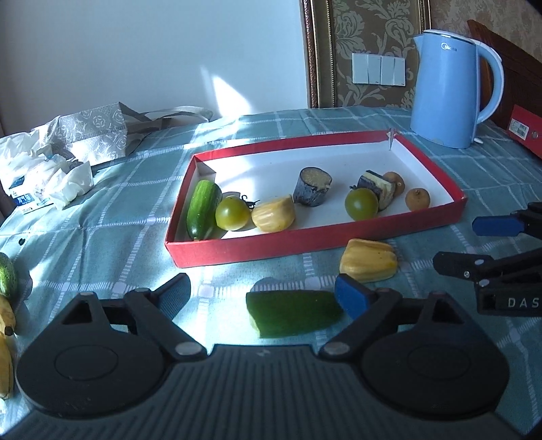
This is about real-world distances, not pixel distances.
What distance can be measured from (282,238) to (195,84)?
0.66m

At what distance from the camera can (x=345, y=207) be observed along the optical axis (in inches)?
9.70

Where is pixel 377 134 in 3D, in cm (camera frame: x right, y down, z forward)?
(18.0, -12.7, 35.4)

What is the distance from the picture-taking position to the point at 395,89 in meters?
0.61

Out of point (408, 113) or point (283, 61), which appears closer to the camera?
point (408, 113)

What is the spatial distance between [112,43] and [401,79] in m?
0.89

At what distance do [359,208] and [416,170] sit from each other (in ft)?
0.49

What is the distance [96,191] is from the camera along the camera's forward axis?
371 millimetres

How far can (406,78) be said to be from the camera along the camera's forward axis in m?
0.58

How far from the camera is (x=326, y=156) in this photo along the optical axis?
36.1 cm

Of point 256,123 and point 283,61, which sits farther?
point 283,61

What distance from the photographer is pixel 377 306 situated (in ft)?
0.26

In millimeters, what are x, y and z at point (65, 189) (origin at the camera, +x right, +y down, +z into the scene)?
(-337, -44, 334)

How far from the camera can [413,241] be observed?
8.73 inches

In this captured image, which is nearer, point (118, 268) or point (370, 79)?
point (118, 268)

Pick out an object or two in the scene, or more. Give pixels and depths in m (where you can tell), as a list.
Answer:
- red-rimmed white tray (305, 249): 0.222 m
- patterned bag (91, 132): 0.431 m
- small cucumber (7, 279)
- red box (525, 132)
- blue kettle (451, 88): 0.332 m

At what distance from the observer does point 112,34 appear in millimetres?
523

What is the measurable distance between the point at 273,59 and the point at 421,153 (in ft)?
1.72
